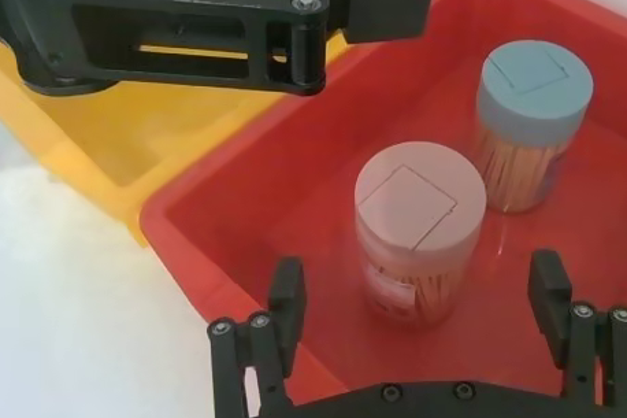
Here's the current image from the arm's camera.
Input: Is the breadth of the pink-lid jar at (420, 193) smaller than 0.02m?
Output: Nope
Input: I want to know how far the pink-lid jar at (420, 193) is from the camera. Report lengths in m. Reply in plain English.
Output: I'd estimate 0.203m.
